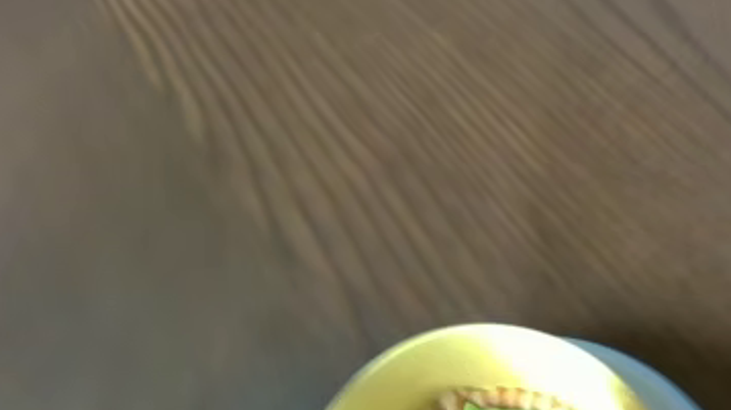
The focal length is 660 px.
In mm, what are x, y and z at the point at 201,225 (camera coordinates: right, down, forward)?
(-89, 12, 376)

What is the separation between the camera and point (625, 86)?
31.2 centimetres

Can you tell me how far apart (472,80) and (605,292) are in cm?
13.3

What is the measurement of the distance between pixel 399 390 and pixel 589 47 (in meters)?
0.20

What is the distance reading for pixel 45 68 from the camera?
0.48m

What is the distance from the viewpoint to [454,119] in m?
0.34

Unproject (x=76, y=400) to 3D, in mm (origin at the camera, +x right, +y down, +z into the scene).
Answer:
(-151, 104, 359)

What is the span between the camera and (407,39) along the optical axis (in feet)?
1.23

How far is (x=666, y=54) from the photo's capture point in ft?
1.02

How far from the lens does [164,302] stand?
1.191 ft

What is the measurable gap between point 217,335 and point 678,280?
223mm

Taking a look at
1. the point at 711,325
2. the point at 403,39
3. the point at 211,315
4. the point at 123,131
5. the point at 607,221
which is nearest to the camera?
the point at 711,325

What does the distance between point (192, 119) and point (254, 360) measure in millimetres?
157

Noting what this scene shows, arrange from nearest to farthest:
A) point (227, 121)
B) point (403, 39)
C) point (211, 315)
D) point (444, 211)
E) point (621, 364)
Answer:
point (621, 364), point (444, 211), point (211, 315), point (403, 39), point (227, 121)

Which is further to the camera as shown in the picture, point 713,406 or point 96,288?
point 96,288

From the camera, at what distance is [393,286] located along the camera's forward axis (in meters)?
0.32

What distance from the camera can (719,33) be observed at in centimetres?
30.4

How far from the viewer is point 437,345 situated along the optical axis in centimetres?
21.2

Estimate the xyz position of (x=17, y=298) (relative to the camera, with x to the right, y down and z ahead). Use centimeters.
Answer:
(-20.1, 5.6, 40.5)

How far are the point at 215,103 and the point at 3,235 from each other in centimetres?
15.6

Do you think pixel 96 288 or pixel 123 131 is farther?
pixel 123 131

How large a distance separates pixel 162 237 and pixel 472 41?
0.20 m

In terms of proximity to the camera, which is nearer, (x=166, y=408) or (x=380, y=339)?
(x=380, y=339)
